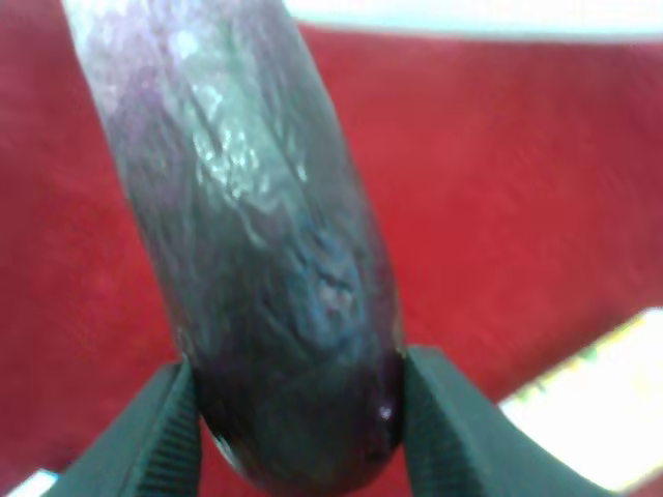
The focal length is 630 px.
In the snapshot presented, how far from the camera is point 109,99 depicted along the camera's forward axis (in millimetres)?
96

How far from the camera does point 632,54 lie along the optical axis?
0.353 m

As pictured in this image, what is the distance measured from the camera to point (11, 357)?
0.386 meters

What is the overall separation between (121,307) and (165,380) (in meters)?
0.297

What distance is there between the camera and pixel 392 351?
0.105 meters

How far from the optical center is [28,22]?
532 mm

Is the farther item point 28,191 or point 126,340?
point 28,191

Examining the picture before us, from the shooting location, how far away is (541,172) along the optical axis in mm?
337

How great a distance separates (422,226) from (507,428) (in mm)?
268

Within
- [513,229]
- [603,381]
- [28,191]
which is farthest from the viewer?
[28,191]

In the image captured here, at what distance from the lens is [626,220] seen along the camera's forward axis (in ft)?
1.028

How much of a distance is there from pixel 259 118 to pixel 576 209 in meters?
0.265

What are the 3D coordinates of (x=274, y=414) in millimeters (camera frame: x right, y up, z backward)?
(-10, -24, -101)

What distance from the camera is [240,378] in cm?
10.0

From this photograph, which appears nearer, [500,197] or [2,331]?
[500,197]

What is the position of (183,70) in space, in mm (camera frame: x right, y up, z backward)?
(-22, 27, -92)

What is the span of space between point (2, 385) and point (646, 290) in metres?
0.356

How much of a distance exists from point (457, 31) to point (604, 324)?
206 mm

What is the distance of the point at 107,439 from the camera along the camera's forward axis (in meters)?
0.084

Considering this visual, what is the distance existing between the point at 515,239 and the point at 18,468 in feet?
0.965

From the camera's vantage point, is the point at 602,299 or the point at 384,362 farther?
the point at 602,299

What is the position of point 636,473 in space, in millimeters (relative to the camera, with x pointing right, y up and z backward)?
(110, -78, -236)

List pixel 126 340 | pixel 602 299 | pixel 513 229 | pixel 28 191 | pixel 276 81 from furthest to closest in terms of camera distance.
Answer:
1. pixel 28 191
2. pixel 126 340
3. pixel 513 229
4. pixel 602 299
5. pixel 276 81
